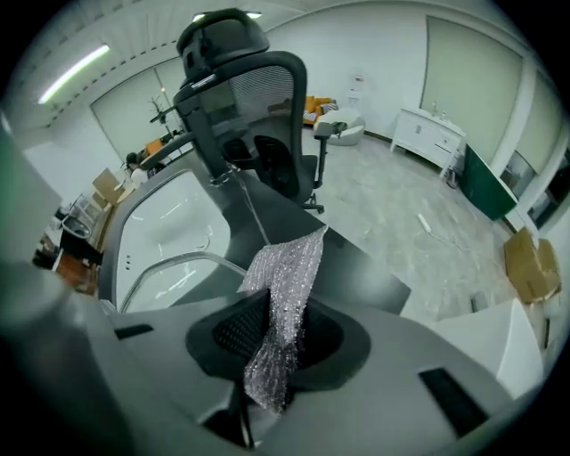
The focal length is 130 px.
what is distance of point (378, 123) to the camera
Measure in centimeters.
180.5 cm

Identify whichever of point (338, 120) and the silvery scrub cloth lies farther from the camera.
Point (338, 120)

Is point (196, 140) less than 10 cm away from where the picture was taken?
No

